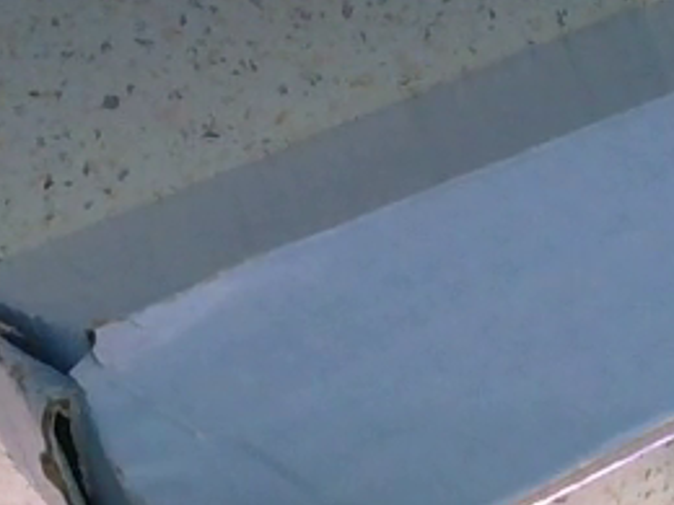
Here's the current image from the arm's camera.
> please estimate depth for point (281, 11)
That's 0.237 metres.
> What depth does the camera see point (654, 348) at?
About 0.108 metres from the camera.
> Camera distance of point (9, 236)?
Somewhere near 0.210 metres.
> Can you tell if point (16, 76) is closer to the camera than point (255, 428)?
no
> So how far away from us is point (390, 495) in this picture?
It's roughly 0.093 metres from the lens.
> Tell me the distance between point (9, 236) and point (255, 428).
That's roughly 0.136 metres.
